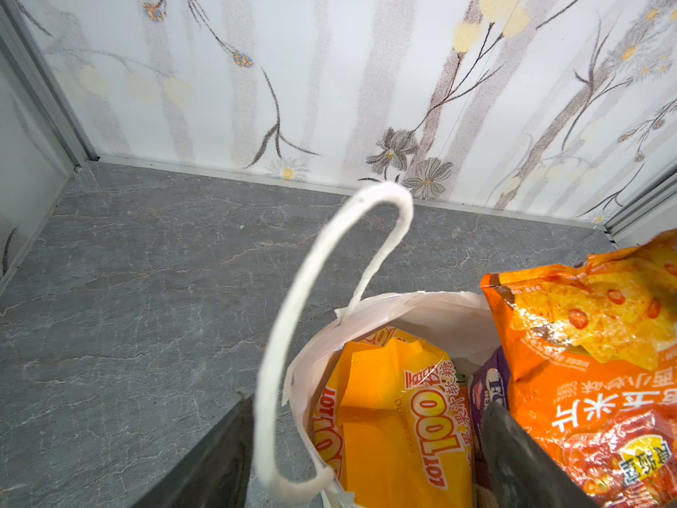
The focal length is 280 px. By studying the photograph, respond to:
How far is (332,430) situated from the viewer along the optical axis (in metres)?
0.188

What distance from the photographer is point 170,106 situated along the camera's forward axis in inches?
17.86

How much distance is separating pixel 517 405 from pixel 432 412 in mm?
79

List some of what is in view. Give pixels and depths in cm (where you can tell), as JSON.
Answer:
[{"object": "yellow-orange packet", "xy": [393, 418], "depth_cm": 19.8}, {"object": "cord handle", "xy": [292, 307]}, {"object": "purple packet", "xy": [488, 382], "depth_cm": 16.0}]

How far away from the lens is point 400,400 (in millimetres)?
210

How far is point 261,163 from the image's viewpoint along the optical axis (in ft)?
1.755

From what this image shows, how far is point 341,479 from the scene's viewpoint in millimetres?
145

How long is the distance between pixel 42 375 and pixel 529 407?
1.430 ft

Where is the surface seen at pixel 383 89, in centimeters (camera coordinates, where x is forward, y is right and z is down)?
(44.2, 7.5, -24.5)

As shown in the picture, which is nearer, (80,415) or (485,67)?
(80,415)

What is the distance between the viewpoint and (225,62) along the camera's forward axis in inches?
16.09

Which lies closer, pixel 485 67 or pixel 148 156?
pixel 485 67

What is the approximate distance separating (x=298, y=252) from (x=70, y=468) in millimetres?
308

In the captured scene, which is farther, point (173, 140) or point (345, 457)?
point (173, 140)

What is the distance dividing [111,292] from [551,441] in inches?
17.82

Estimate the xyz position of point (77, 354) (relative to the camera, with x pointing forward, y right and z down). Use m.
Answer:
(0.338, -0.275, 0.100)

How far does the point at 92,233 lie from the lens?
0.413 metres

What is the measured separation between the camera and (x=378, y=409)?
7.97 inches
